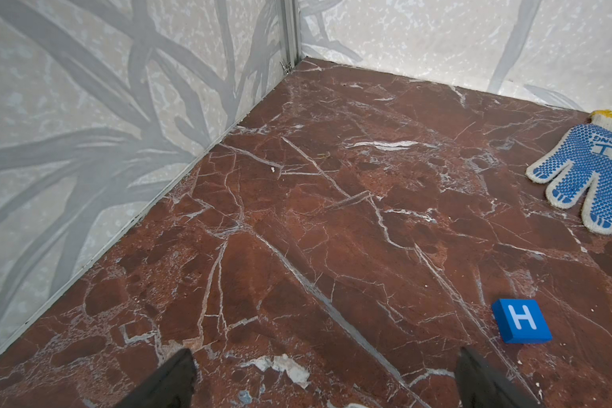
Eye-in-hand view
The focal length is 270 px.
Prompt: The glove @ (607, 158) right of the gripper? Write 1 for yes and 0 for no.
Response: 1

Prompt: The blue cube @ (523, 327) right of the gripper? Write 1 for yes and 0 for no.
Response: 1

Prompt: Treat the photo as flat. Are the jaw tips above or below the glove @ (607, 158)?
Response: below

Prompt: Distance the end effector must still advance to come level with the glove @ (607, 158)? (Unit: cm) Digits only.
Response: 25.7

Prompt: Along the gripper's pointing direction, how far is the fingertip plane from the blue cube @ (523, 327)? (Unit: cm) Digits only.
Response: 8.5

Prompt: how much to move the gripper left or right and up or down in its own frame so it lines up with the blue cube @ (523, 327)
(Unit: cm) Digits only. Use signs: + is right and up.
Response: 15.9, -8.2

